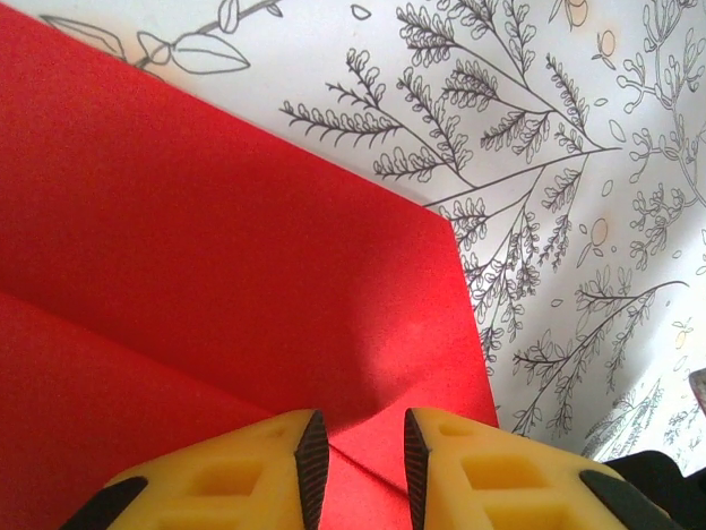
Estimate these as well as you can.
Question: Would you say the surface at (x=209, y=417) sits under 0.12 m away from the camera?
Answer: Yes

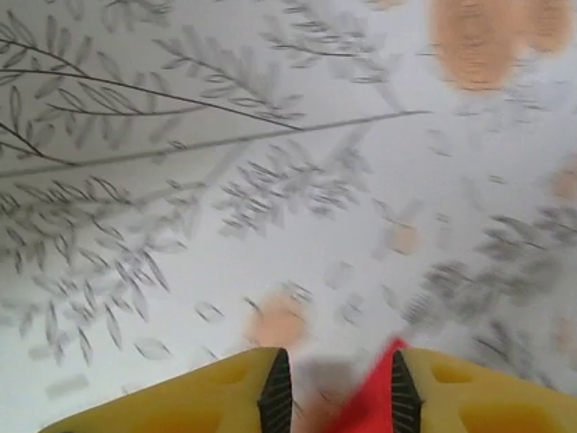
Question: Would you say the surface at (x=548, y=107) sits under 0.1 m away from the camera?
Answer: No

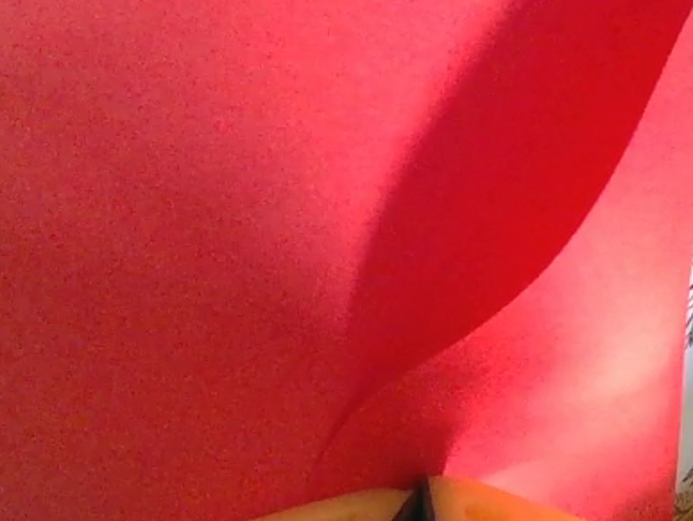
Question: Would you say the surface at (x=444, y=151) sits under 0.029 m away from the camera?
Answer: No

